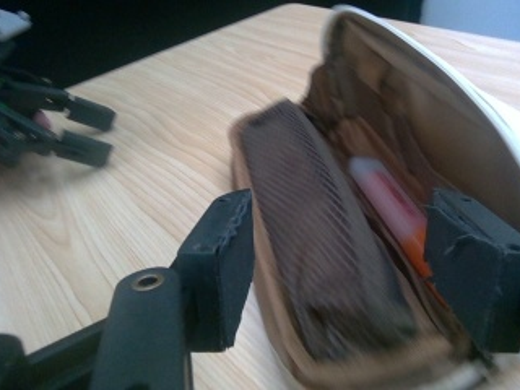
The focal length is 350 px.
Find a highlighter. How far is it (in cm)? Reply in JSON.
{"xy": [405, 220], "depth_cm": 20.6}
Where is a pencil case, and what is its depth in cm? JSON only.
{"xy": [364, 329], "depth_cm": 13.5}
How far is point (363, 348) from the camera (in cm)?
13.4
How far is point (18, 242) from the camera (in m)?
0.260
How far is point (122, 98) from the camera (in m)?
0.430
